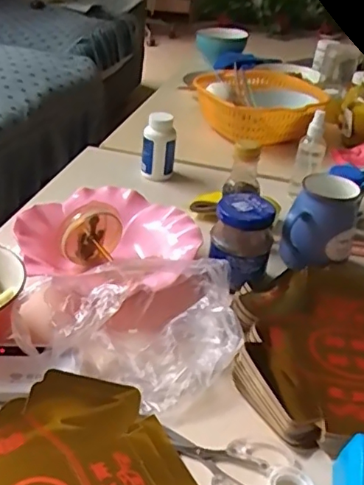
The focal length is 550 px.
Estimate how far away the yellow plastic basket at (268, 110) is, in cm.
106.8
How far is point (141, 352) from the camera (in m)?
0.523
